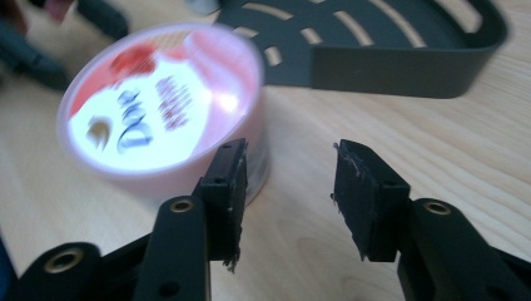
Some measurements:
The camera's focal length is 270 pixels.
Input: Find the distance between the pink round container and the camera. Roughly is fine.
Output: From where the picture was taken, the pink round container is about 12 cm away.
